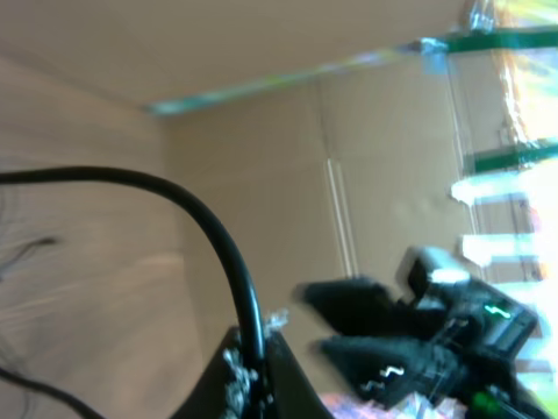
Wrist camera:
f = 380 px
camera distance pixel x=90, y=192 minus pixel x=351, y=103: -242 mm
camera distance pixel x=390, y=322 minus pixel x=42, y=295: -212 mm
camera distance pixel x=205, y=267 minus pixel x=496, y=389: 679 mm
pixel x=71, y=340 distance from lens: 585 mm
